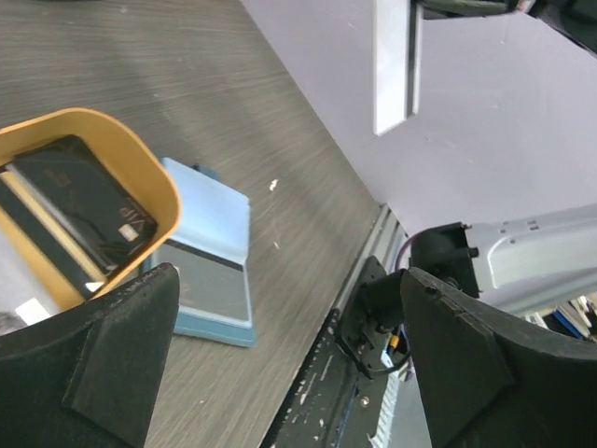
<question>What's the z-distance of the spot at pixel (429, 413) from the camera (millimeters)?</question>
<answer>That's 118 mm.</answer>
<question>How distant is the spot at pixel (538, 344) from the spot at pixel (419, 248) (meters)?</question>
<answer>They're about 0.403 m apart.</answer>
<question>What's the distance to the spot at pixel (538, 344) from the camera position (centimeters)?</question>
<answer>It's roughly 7.3 cm from the lens.</answer>
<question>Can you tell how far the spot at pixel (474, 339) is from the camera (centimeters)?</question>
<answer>The camera is 8.8 cm from the spot at pixel (474, 339).</answer>
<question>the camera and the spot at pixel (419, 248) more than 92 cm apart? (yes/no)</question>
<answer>No.</answer>
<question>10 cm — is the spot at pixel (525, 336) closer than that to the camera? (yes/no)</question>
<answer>Yes.</answer>
